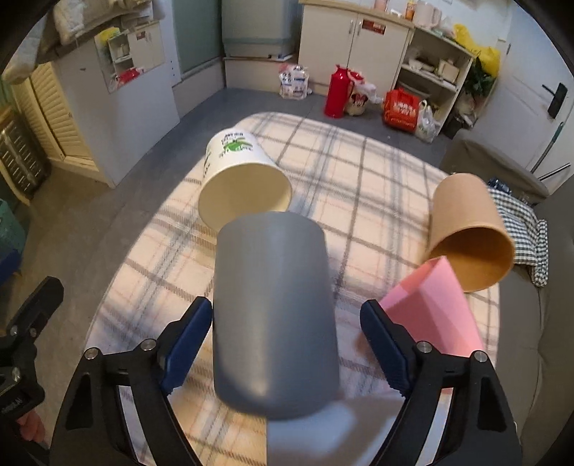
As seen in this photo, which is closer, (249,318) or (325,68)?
(249,318)

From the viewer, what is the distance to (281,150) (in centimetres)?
24.5

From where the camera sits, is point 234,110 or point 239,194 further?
point 234,110

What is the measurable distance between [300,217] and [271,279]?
0.038 m

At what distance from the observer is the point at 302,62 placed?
3.970 ft

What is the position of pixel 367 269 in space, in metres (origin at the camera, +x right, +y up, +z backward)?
(0.068, -0.025, -0.179)

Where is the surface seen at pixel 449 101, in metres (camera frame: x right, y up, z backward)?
(1.243, 1.066, -1.081)

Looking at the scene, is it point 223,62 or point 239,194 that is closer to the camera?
point 239,194

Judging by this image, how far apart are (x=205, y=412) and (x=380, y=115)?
180.0 cm

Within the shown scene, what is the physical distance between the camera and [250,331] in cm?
9.0

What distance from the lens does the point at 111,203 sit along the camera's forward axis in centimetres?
80.6

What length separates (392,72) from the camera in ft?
3.434

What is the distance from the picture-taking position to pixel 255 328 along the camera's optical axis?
0.090m

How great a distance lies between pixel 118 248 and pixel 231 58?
152.2cm

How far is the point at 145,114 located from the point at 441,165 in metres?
1.422

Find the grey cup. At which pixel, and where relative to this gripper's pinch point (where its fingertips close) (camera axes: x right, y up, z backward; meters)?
(274,315), offset (-0.007, 0.004, 0.036)

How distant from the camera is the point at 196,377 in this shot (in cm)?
12.8

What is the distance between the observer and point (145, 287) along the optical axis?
6.15 inches
